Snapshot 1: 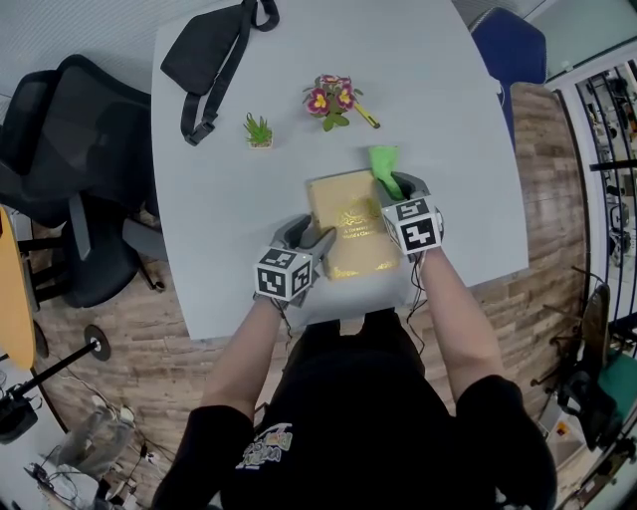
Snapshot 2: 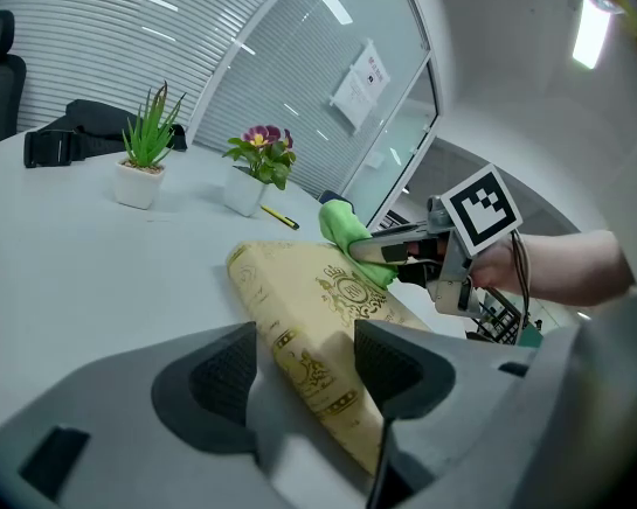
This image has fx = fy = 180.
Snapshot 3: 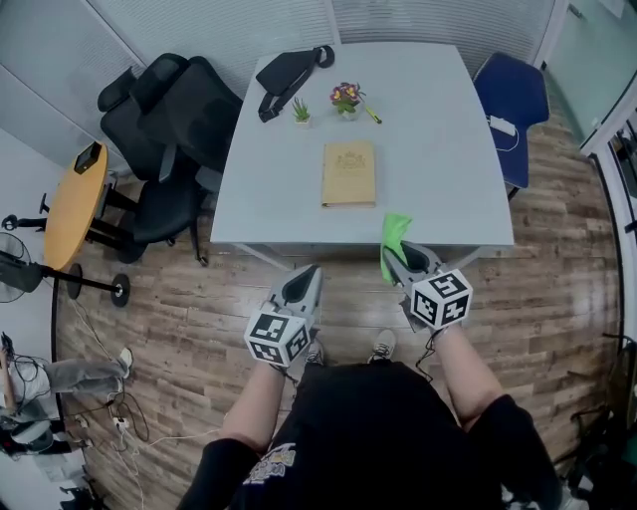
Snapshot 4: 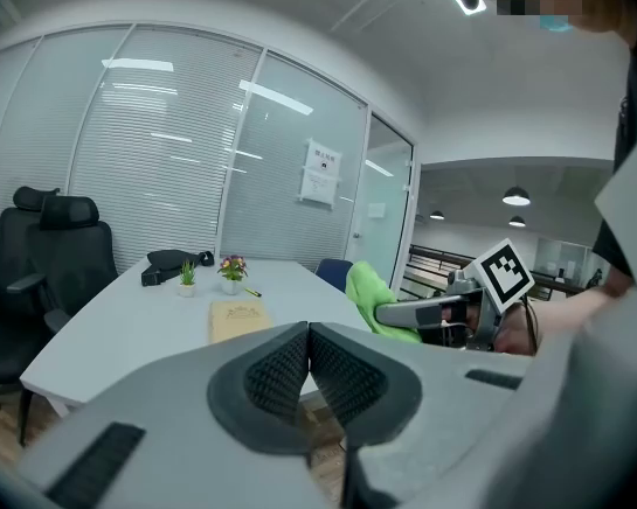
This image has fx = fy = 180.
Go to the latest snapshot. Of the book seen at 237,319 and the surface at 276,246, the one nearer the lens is the book seen at 237,319.
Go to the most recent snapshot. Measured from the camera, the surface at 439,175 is 3159 millimetres away.
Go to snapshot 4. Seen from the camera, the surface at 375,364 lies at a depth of 64 millimetres.
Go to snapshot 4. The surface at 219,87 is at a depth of 742 millimetres.
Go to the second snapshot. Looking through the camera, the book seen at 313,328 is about 105 millimetres away.
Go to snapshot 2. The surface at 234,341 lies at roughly 68 millimetres from the camera.
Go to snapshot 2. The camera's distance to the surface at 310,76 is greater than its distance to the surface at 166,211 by 417 millimetres.
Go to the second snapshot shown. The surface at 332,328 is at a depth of 113 millimetres.
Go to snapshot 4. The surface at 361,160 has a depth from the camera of 1482 millimetres.
